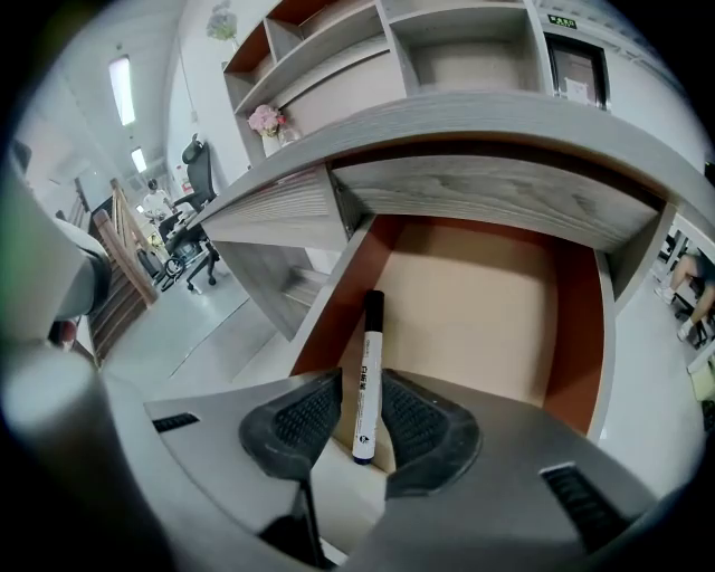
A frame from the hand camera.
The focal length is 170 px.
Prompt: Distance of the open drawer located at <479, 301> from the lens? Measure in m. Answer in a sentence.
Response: The open drawer located at <479, 301> has a depth from the camera of 0.122 meters.

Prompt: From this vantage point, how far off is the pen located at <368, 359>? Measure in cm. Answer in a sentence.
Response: Seen from the camera, the pen located at <368, 359> lies at a depth of 12.7 centimeters.

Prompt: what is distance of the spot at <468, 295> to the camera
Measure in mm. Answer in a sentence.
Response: Measured from the camera, the spot at <468, 295> is 128 millimeters away.

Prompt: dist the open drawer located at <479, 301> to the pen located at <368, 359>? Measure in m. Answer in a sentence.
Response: As the crow flies, the open drawer located at <479, 301> to the pen located at <368, 359> is 0.103 meters.

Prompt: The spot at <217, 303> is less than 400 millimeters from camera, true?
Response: no

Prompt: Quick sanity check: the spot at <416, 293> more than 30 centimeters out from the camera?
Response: no

